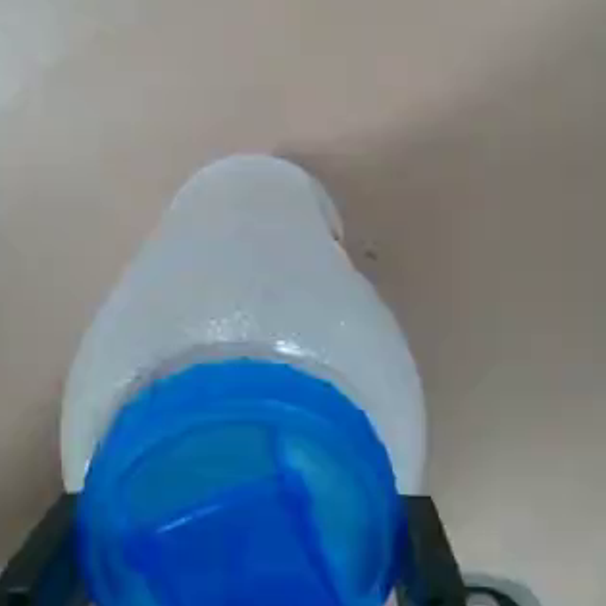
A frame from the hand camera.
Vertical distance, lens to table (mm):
405
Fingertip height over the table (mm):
265
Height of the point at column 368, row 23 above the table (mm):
0
